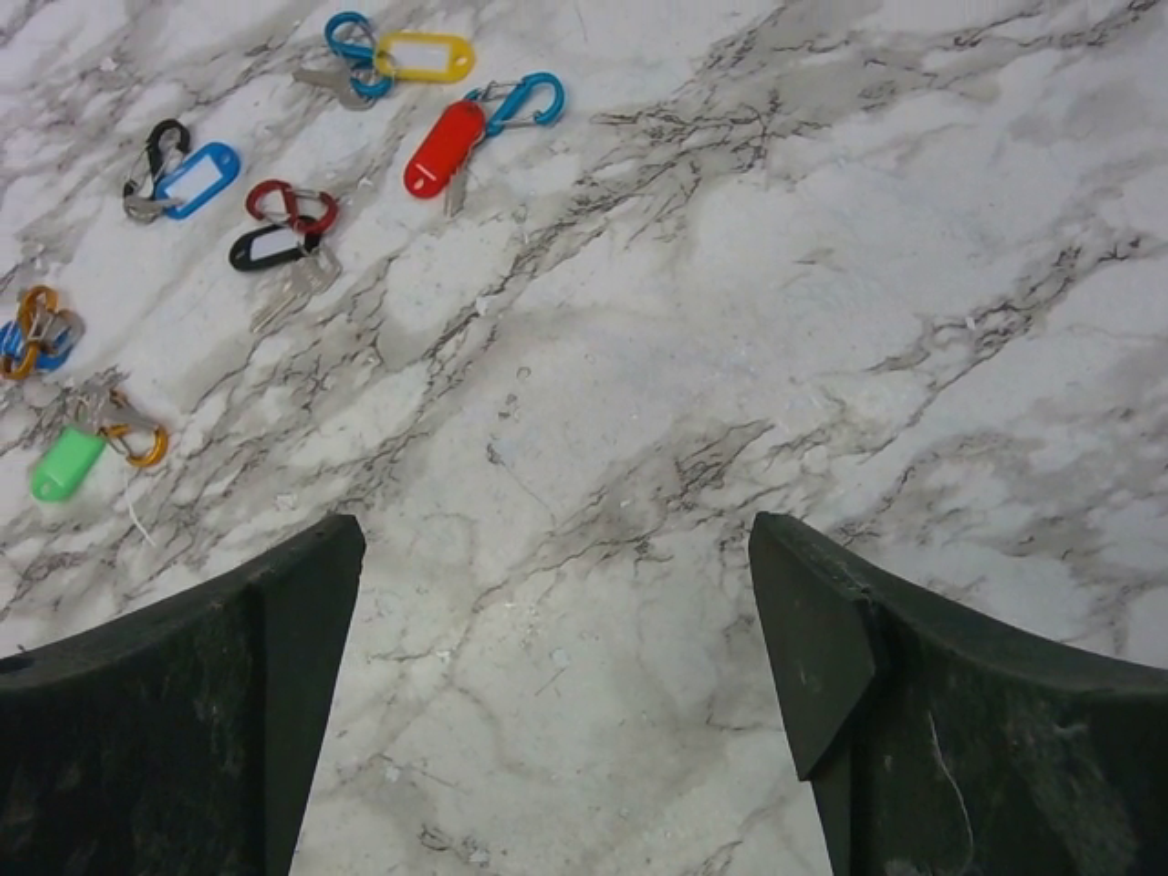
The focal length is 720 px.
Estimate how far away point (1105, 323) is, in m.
0.246
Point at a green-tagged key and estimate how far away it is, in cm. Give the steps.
Pixel: (70, 457)
Edge pixels: (42, 498), (86, 433)
Size in pixels = √((86 - 42)² + (498 - 433)²) = 78 px
Real size ≈ 3.8 cm
Depth = focal length × real size / size in pixels = 720 × 3.8 / 78 = 35.1 cm
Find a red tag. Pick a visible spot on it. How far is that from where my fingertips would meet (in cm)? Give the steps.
Where the fingertips would meet: pixel (554, 529), depth ≈ 14.9 cm
Red tag: pixel (457, 135), depth ≈ 31.7 cm
Forward = object depth - fingertip depth = 31.7 - 14.9 = 16.8 cm
Right of the fingertips ≈ -5.1 cm
Down from the fingertips ≈ -15.4 cm
Total distance = √(forward² + right² + down²) = √(16.8² + (-5.1)² + (-15.4)²) = 23.4 cm
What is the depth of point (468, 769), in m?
0.274
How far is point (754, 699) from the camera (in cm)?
25.2
